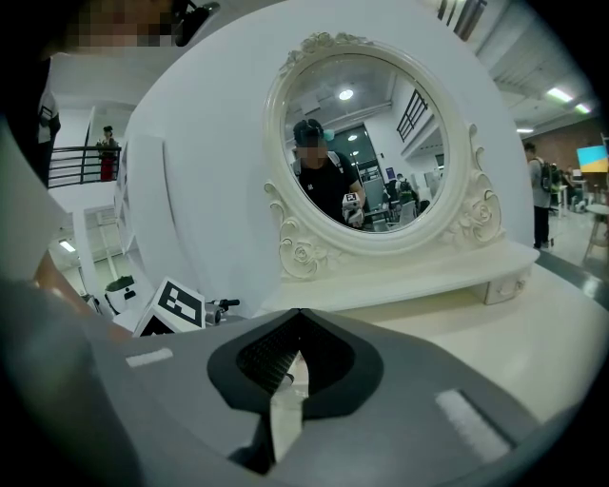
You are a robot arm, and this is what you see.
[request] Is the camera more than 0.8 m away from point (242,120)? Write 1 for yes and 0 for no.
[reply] 0
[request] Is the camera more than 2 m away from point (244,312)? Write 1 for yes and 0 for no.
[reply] 0
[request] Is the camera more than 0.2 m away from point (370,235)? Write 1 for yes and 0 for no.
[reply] 1
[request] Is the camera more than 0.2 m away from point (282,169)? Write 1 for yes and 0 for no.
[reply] 1
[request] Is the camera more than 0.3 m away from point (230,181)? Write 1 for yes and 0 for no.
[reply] 1
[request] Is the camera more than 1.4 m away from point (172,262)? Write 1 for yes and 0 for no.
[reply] 0
